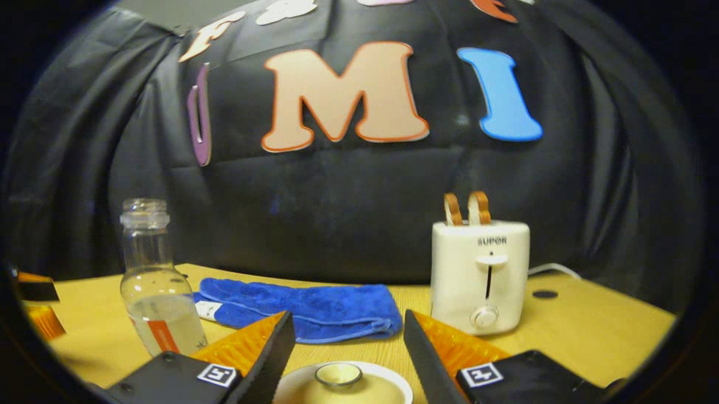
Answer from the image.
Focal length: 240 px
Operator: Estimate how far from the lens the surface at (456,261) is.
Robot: 25.1 centimetres
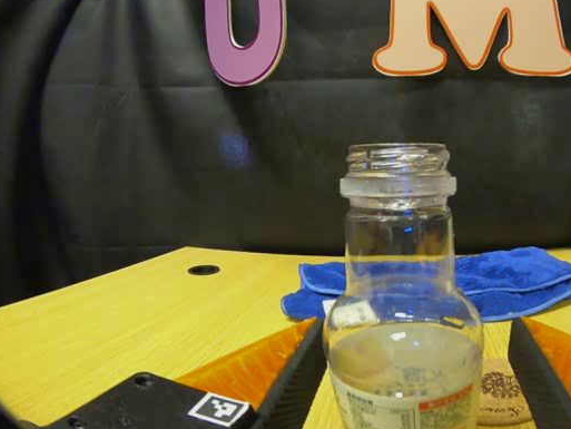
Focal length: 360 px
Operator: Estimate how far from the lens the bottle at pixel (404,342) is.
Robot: 10.1 centimetres
